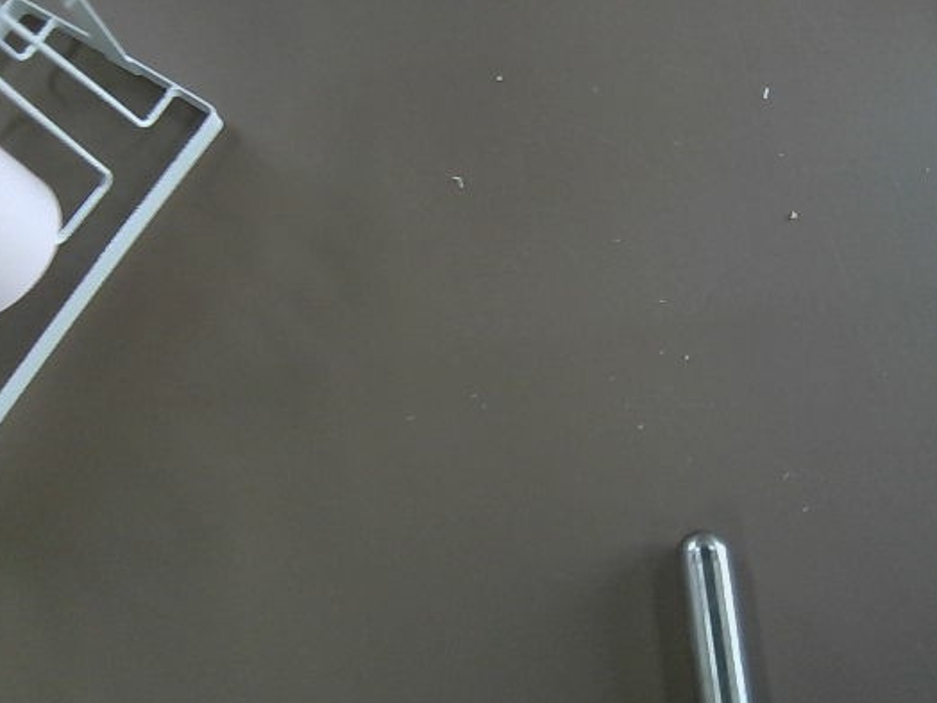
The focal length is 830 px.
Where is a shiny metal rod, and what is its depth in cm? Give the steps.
Position in the image: (714, 626)
Opposite edges: (690, 627), (736, 620)
Size in the image = sqrt((736 - 690)**2 + (627 - 620)**2) = 47 px
True size ~ 2.1 cm
Depth = focal length * true size / size in the image = 830 * 2.1 / 47 = 37.1 cm
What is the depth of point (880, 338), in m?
0.426
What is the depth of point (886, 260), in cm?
43.8
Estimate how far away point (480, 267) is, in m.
0.426
